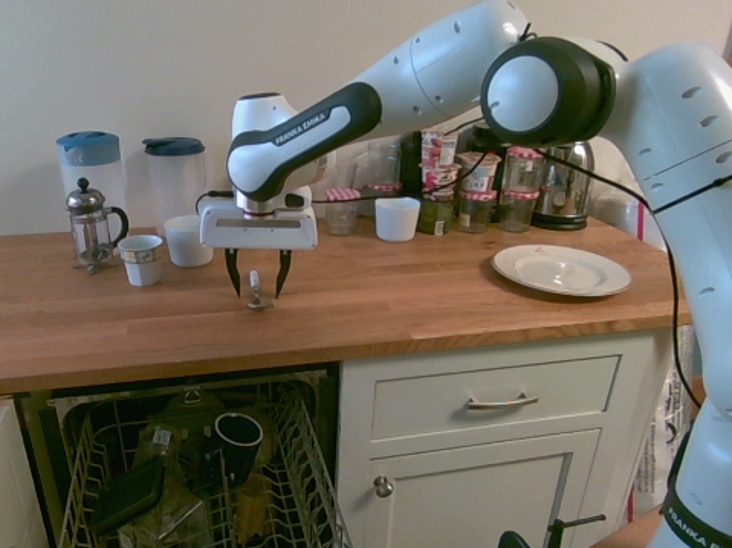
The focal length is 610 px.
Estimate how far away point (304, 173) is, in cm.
87.9
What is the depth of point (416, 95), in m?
0.715
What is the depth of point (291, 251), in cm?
105.5
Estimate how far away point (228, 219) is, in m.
1.026
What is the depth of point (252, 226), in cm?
102.9
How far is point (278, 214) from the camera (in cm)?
100.7
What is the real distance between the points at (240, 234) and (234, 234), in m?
0.010
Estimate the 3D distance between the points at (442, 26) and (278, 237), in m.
0.448
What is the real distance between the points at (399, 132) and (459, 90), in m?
0.095
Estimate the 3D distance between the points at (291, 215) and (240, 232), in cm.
9.2
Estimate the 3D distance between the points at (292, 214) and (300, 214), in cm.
1.3
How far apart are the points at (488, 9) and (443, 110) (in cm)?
11.4
